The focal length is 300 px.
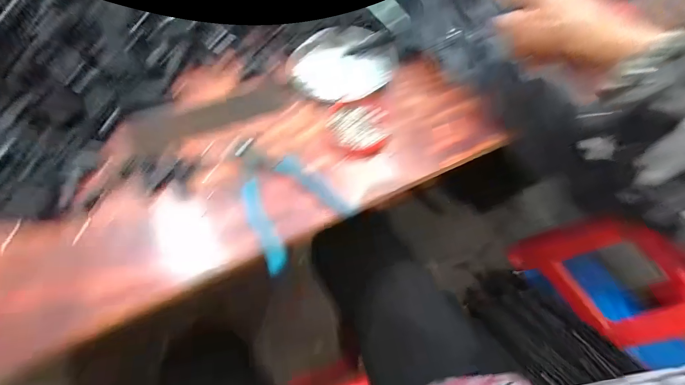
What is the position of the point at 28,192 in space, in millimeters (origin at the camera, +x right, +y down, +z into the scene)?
(-320, 0, 305)

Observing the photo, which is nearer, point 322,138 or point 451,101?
point 322,138

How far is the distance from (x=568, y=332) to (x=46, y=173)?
4.088 ft

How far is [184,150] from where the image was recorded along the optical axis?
350mm

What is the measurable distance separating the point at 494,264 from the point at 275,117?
107.3 centimetres

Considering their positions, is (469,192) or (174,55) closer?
(174,55)

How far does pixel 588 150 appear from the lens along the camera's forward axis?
0.884 ft

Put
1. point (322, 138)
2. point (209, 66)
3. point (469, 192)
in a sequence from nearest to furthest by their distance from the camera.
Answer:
1. point (322, 138)
2. point (209, 66)
3. point (469, 192)

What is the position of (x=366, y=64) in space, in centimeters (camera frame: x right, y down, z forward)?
(3.6, -18.8, 44.1)

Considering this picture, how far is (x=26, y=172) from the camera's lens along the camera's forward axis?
0.312 meters

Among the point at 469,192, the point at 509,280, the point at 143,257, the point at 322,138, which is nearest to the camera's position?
the point at 143,257

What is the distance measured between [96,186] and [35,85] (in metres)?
0.152

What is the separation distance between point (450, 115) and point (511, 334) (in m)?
0.844

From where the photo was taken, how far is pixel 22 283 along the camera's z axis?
0.280m

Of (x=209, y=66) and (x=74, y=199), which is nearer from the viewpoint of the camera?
(x=74, y=199)

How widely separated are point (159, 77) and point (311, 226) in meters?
0.282

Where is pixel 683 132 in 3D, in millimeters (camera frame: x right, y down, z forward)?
(258, -46, 227)

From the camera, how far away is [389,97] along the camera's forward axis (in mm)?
426

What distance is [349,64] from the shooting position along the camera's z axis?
440 millimetres

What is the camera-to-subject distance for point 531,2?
1.063 feet

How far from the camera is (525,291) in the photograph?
959mm

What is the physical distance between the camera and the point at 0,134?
31.9 centimetres

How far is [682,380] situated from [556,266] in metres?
1.004
